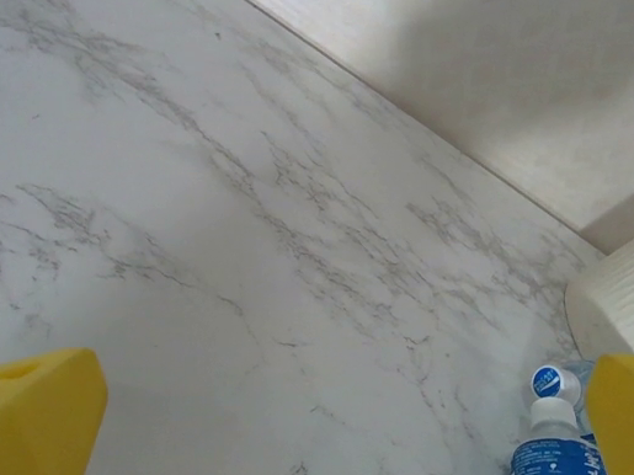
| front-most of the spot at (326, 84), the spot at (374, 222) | the spot at (374, 222) |
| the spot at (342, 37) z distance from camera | 52 cm |
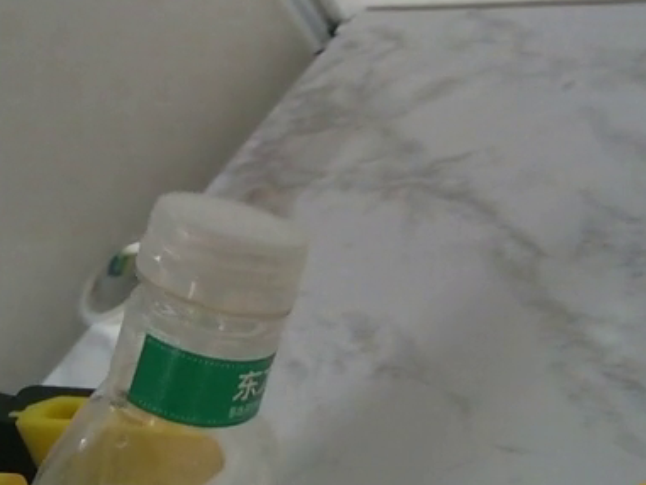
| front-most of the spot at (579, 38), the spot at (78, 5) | the spot at (579, 38) |
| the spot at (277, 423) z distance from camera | 46 cm |
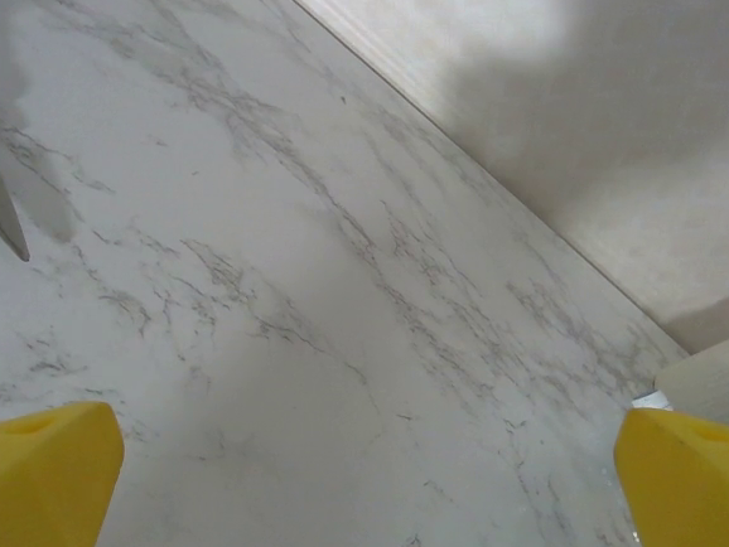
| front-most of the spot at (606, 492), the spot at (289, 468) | the spot at (289, 468) |
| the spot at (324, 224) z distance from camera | 34 cm |
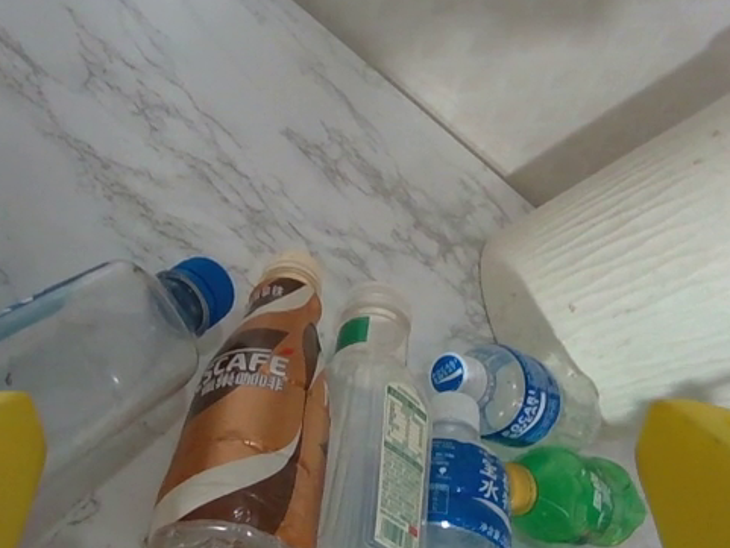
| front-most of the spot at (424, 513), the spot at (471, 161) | the spot at (424, 513) |
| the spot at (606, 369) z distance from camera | 48 cm |
